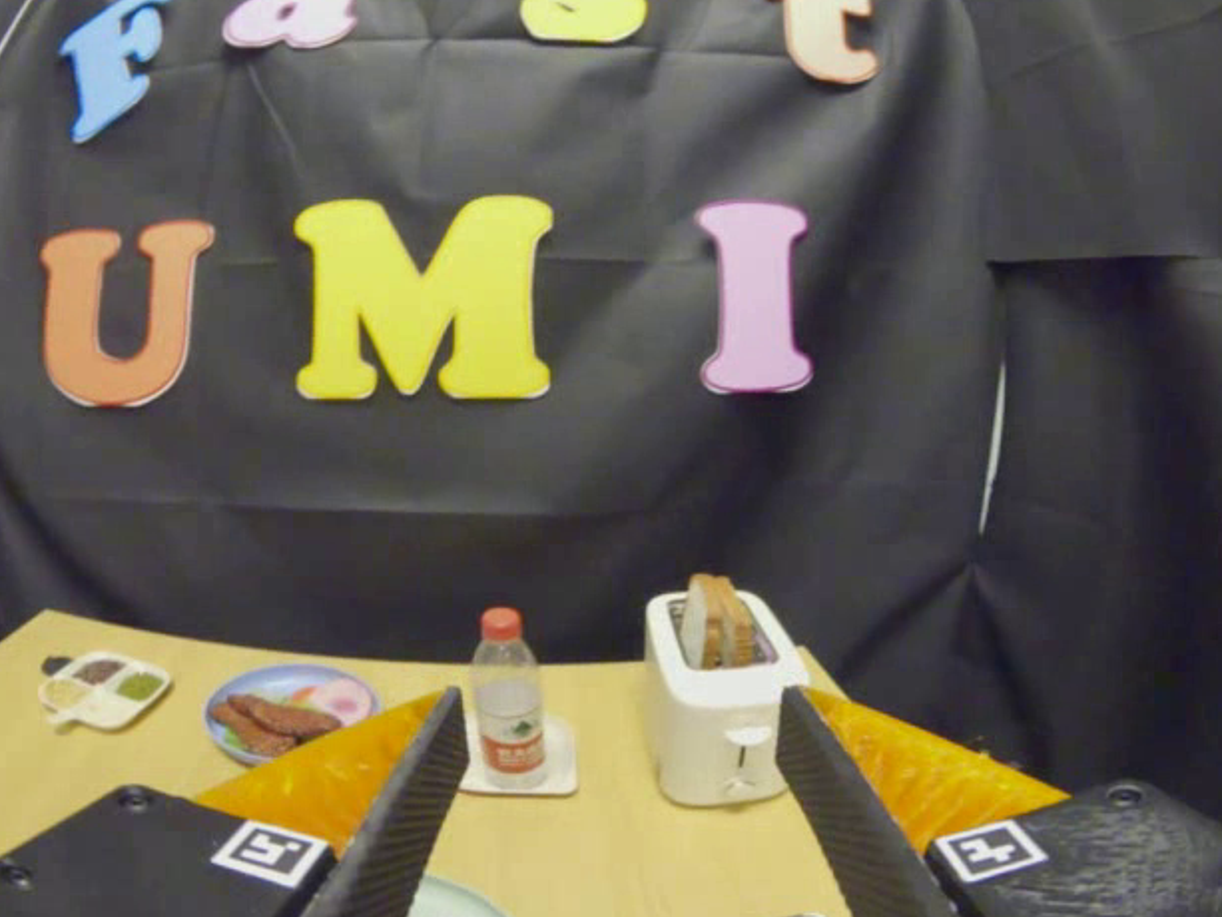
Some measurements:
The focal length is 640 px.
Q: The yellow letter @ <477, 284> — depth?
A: Approximately 85.3 cm.
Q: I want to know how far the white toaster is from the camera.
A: Approximately 45.9 cm.
